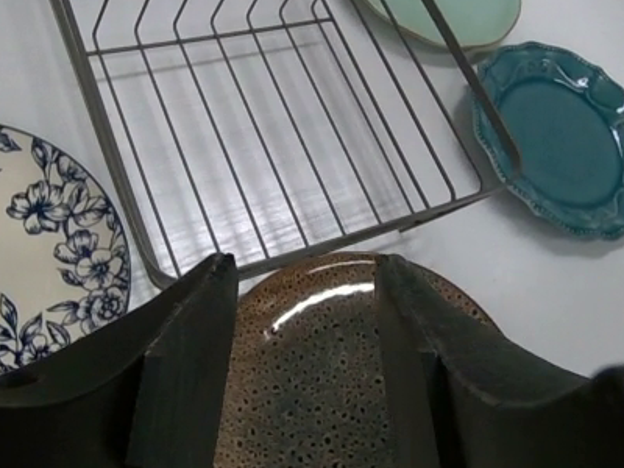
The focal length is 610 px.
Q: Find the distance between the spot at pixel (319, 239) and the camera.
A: 44.9 cm
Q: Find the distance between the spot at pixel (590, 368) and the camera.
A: 47.5 cm
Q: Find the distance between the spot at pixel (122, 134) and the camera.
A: 43.8 cm
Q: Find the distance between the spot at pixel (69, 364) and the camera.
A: 8.2 cm
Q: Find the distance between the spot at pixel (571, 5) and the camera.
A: 65.1 cm
